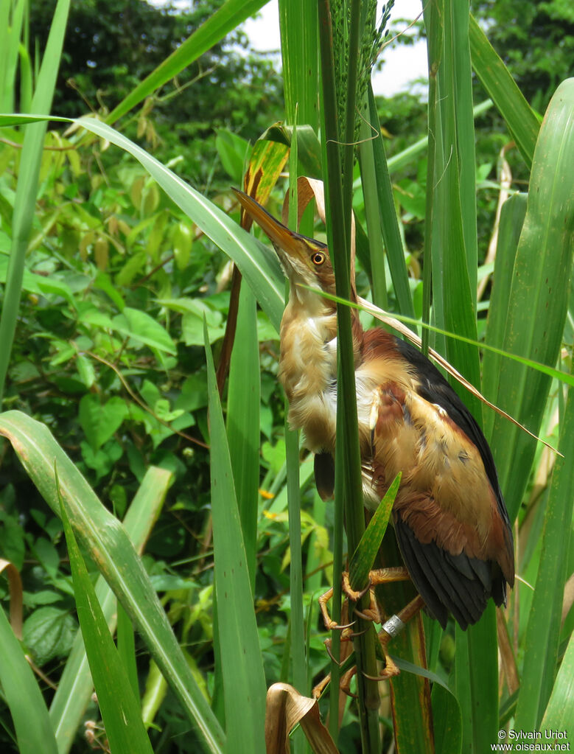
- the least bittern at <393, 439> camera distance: 18 in.
